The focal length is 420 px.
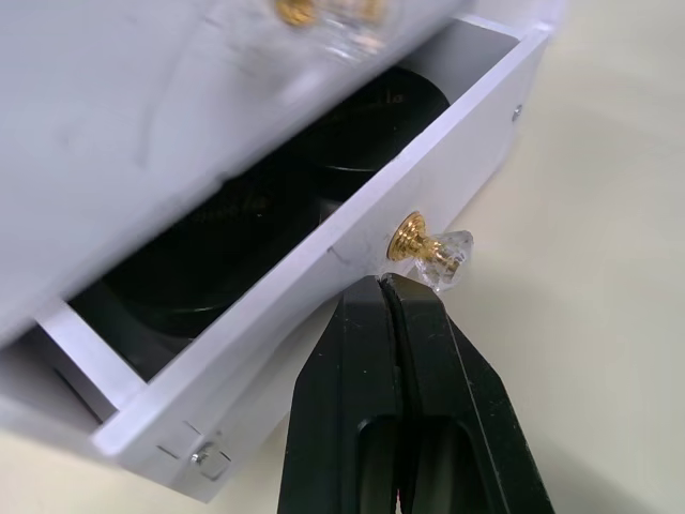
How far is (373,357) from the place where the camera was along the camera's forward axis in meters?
0.064

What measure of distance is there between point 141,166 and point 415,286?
2.09 inches

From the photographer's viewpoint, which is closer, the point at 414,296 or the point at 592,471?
the point at 414,296

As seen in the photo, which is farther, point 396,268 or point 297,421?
point 396,268

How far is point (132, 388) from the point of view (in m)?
0.064

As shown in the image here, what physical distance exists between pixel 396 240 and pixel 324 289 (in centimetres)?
2.5

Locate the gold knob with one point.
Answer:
(412, 239)

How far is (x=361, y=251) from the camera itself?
8.9 cm

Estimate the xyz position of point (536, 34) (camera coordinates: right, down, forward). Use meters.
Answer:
(0.053, -0.061, 0.115)

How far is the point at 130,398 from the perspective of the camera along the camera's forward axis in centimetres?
6.4

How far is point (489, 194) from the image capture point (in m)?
0.166

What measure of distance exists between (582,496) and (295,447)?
0.092 meters

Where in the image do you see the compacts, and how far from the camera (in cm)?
(269,205), 10.2 cm

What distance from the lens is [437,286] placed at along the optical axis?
0.331 feet

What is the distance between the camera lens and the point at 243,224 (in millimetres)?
98

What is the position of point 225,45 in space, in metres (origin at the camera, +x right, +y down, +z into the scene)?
(-0.018, -0.032, 0.064)

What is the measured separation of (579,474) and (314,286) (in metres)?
0.091

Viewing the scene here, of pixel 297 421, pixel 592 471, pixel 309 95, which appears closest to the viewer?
pixel 297 421

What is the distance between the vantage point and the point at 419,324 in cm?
6.9
